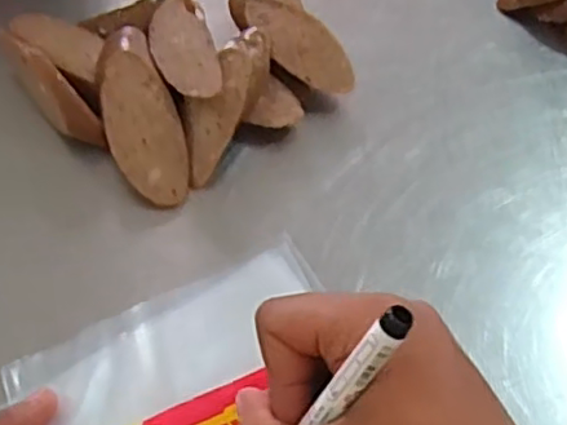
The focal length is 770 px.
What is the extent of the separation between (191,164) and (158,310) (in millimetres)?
85

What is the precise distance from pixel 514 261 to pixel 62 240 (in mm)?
242

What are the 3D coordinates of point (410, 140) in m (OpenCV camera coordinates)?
(0.074, -0.043, 0.449)

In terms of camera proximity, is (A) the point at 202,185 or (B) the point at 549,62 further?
(B) the point at 549,62

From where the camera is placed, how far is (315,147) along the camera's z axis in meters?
0.44

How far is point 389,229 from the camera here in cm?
41.7

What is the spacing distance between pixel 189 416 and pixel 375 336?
0.13 meters

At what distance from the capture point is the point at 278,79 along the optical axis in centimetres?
44.6

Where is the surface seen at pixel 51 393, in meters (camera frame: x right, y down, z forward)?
(-0.106, 0.082, 0.353)

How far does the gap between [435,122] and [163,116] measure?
161 millimetres

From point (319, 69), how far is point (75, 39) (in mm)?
148

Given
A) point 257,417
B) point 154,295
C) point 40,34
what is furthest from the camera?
point 40,34

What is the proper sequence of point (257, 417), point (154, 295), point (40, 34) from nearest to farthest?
point (257, 417) → point (154, 295) → point (40, 34)

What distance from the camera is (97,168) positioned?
1.425 ft

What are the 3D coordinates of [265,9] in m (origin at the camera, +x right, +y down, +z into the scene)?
(-0.011, -0.123, 0.462)

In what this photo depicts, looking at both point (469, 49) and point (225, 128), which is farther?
point (469, 49)

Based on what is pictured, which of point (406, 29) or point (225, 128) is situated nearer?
point (225, 128)

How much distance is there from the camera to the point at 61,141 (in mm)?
442

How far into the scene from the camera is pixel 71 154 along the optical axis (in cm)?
43.8

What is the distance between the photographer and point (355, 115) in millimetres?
451

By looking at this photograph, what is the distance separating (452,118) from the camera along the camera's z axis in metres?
0.46

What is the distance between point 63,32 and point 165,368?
219 millimetres

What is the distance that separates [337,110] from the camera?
0.45m
